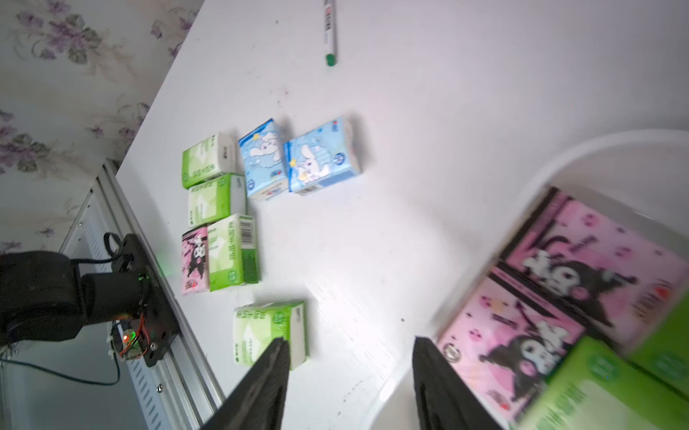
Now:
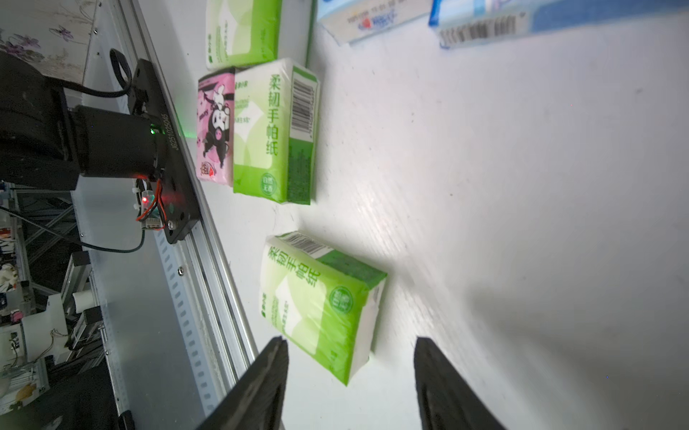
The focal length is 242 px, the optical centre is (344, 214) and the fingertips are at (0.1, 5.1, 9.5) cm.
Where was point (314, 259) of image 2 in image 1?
[263, 307]
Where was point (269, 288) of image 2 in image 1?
[239, 337]
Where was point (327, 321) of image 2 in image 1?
[273, 335]
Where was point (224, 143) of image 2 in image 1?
[203, 263]
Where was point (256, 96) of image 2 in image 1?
[221, 233]
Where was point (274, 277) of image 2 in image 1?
[241, 328]
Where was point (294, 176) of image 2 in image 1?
[246, 267]
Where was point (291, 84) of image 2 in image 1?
[239, 224]
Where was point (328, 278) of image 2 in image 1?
[271, 310]
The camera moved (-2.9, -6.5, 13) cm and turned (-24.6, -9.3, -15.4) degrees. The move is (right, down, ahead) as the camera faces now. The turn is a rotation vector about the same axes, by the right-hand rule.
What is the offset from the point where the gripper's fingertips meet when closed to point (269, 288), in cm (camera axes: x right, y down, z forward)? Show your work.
In image 1: (239, 337)
Lens distortion: small
Corrected for the turn = (239, 337) rotated by (24.6, 9.3, 15.4) degrees = (278, 199)
Shift in y = 199 - 288 = -89 px
Pixels from centre = 199 - 214 = -15 px
Depth = (focal length * move down - pixels from centre * move ahead) / shift = (242 * (-6.5) - (-15) * 13) / (-89) = (-1573 - (-195)) / (-89) = -1378 / (-89) = 15.5 cm
Right of the camera ≈ -4.8 cm
Down from the camera ≈ 4.4 cm
Offset = (right, down, depth) - fingertips = (-4.8, 4.4, 15.5) - (0.1, 5.1, 9.5) = (-4.9, -0.7, 6.0) cm
Between the fingers? no
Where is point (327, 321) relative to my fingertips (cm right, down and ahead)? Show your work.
In image 1: (273, 335)
Lens distortion: small
Corrected for the turn = (273, 335) rotated by (24.6, 9.3, 15.4) degrees = (306, 206)
Shift in y = 206 - 321 = -115 px
Pixels from centre = 206 - 214 = -8 px
Depth = (focal length * move down - pixels from centre * move ahead) / shift = (242 * (-6.5) - (-8) * 13) / (-115) = (-1573 - (-104)) / (-115) = -1469 / (-115) = 12.8 cm
Right of the camera ≈ -0.9 cm
Down from the camera ≈ 5.3 cm
Offset = (right, down, depth) - fingertips = (-0.9, 5.3, 12.8) - (0.1, 5.1, 9.5) = (-1.0, 0.2, 3.3) cm
Between the fingers? no
